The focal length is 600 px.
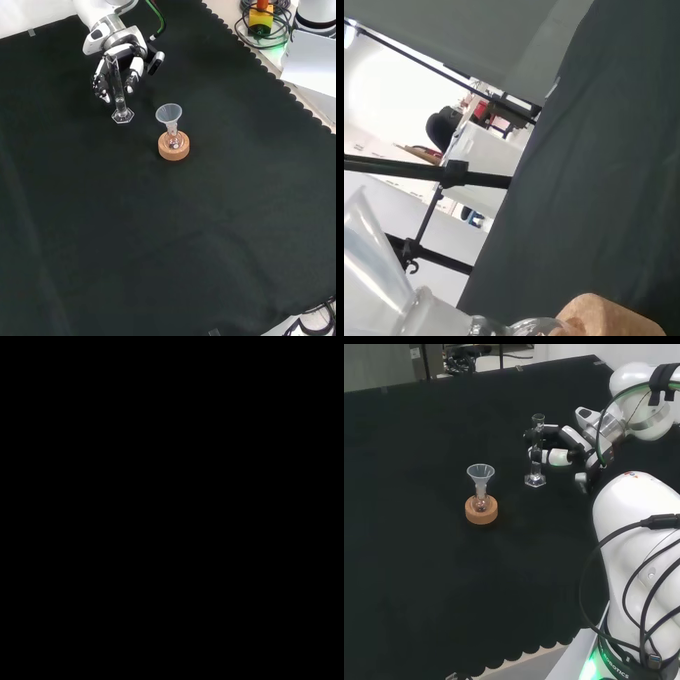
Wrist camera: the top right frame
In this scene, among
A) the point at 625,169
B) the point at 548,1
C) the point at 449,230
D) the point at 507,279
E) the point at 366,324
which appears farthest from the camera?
the point at 449,230

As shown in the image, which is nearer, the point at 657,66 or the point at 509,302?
the point at 657,66

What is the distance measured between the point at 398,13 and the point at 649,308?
1.346 meters

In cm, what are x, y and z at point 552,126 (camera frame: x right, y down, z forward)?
(4.9, -5.1, 73.0)

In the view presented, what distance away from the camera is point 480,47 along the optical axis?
1477 millimetres

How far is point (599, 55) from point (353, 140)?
651.7 centimetres

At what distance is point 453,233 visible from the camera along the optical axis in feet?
9.017

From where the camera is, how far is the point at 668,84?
14.84 inches

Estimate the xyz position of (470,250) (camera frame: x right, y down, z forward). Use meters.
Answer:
(-0.181, 0.366, 2.698)

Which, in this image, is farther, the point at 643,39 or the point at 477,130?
the point at 477,130

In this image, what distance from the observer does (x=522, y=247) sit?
21.77 inches

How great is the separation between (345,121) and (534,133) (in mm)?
6366

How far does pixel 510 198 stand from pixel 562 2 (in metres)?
0.664

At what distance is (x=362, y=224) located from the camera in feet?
0.676

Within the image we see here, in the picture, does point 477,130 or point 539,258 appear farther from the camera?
point 477,130

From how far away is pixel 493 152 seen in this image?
2.872 meters

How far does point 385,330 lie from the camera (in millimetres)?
209

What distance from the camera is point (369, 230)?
207 millimetres

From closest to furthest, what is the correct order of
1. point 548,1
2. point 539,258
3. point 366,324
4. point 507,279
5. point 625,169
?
point 366,324, point 625,169, point 539,258, point 507,279, point 548,1

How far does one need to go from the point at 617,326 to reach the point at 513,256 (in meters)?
0.358

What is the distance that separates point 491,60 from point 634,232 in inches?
48.72

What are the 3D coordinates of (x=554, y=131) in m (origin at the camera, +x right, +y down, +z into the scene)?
(0.050, -0.043, 0.707)

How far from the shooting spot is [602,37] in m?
0.707
